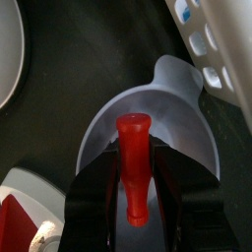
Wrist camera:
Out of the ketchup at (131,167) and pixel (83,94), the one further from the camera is pixel (83,94).
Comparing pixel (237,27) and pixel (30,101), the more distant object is pixel (30,101).
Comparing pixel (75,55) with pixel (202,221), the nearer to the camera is pixel (202,221).
